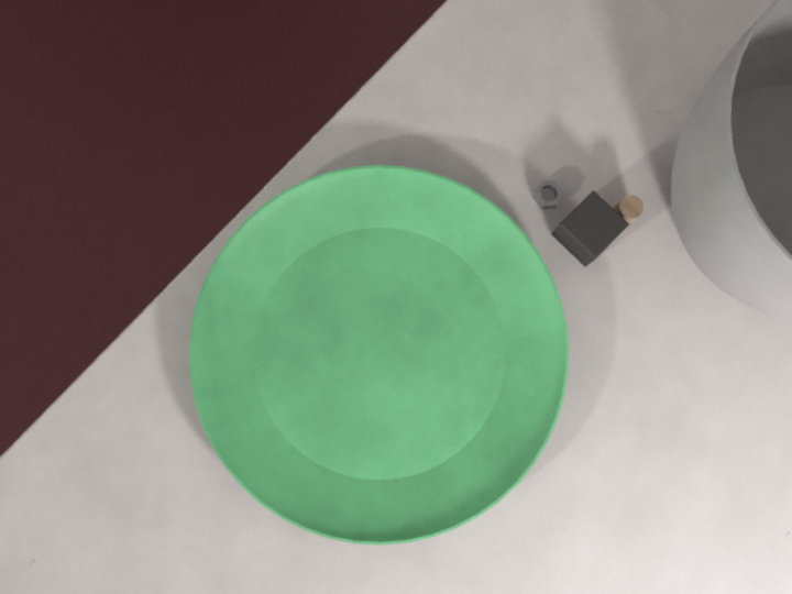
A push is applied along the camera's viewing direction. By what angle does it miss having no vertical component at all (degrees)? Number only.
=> 82
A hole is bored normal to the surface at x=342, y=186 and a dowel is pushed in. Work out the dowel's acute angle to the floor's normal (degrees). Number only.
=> 28
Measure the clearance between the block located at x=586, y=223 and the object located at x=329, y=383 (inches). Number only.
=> 0.8
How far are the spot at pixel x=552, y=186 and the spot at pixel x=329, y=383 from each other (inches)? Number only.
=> 8.8
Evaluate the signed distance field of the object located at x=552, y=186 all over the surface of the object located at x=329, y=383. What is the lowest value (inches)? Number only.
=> 1.2
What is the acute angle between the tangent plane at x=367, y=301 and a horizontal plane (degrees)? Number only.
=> 0
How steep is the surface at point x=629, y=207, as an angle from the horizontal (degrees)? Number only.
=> 0
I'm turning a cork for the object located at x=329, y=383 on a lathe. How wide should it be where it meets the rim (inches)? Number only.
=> 10.6
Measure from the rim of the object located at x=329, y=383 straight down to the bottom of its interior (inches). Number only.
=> 0.8
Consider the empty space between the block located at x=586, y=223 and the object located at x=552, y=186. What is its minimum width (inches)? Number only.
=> 0.5
